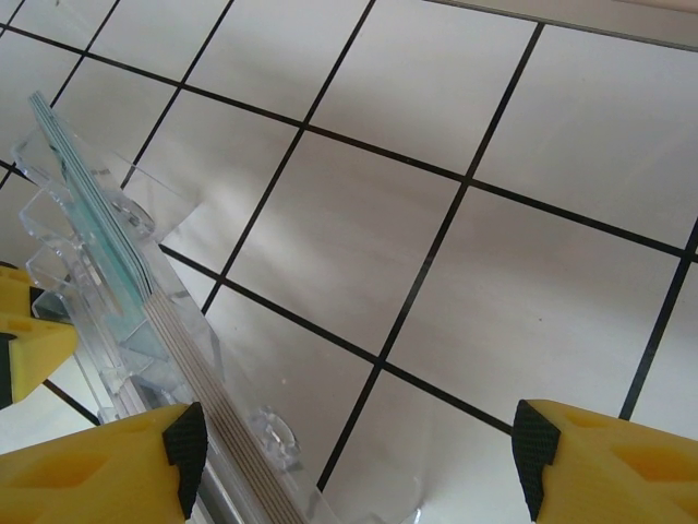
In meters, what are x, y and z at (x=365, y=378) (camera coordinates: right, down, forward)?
(0.008, 0.053, 0.204)

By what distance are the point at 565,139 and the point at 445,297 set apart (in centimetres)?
9.8

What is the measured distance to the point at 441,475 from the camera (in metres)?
0.186

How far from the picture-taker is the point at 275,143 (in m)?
0.253

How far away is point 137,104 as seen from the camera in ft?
0.956

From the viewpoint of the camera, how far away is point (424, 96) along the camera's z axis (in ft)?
0.774

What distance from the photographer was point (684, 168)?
0.192 m

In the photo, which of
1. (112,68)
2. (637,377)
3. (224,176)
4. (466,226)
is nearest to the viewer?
(637,377)

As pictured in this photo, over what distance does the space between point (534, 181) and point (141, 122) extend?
9.76 inches

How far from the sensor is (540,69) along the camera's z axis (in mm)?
222

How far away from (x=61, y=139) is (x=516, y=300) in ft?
0.615

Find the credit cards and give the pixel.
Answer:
(95, 224)

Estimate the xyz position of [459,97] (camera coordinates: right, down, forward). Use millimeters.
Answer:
(60, -91, 230)

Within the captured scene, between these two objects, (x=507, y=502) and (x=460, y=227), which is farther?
(x=460, y=227)

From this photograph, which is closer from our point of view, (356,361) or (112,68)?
(356,361)

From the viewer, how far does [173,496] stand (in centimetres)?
7.9

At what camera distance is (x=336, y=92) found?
0.252 metres

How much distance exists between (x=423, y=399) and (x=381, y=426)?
0.076 feet
